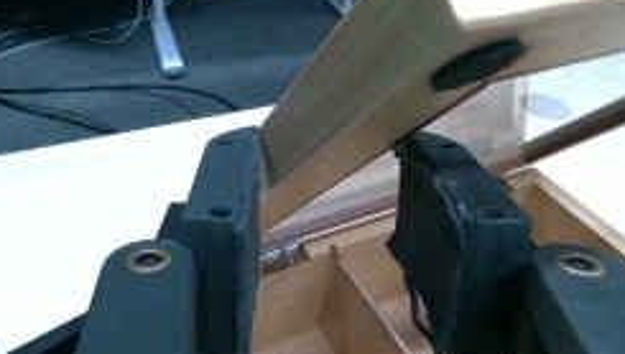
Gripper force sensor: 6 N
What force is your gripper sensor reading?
6 N
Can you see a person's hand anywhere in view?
No, there isn't a person's hand in view.
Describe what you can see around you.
My two dark gripper fingers are in front of me, with a pale wooden piece angled near them. Below is an open wooden box with compartments on a white surface. A dark floor with some cables is in the background.
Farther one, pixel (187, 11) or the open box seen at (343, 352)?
Pixel (187, 11).
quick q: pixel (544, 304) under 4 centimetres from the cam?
No.
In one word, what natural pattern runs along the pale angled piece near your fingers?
Grain
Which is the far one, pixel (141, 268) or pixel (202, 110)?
Pixel (202, 110).
